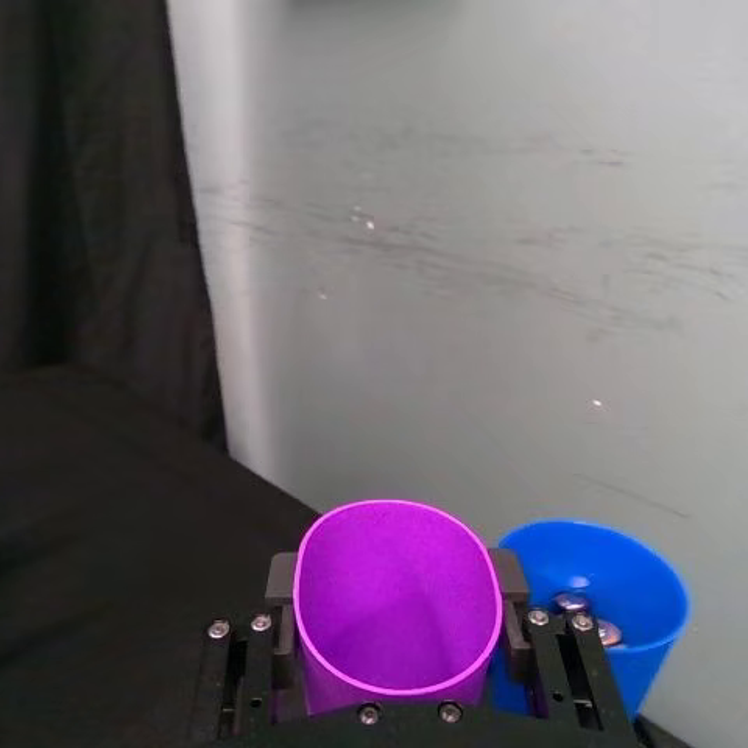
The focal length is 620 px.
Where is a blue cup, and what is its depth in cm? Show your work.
Pixel: (635, 591)
Opposite edges: (545, 520), (664, 658)
Apparent size = √((664 − 545)² + (658 − 520)²) = 182 px
True size ≈ 6.2 cm
Depth = focal length × true size / apparent size = 620 × 6.2 / 182 = 21.1 cm
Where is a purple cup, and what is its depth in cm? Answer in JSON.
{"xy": [396, 583], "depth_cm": 17.1}
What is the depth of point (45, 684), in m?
0.368
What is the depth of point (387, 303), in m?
0.803
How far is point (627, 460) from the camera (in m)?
0.634
